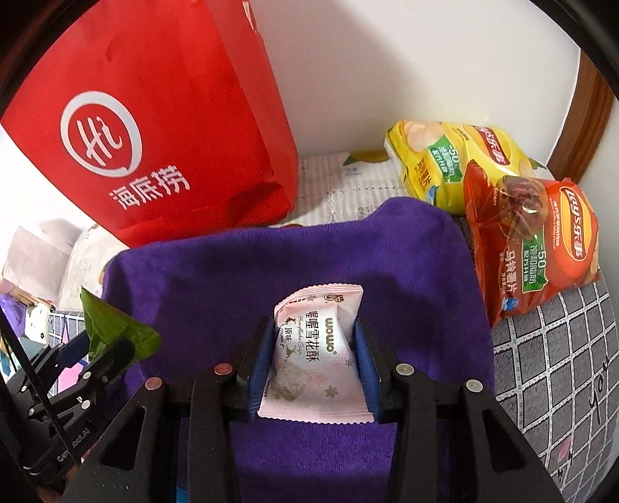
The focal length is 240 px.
**Question:** Work out how far the point at (x=173, y=261) is from the camera's viewpoint. Measure in cm.
**Answer:** Approximately 19.2 centimetres.

**Question:** Let me know how far beyond the point at (x=245, y=103) the point at (x=324, y=88) sits along the viewing direction. Measure in cm.
**Answer:** Approximately 8.9 centimetres.

**Question:** Say the depth of the point at (x=340, y=278). Measure in cm.
**Answer:** Approximately 17.3 centimetres.

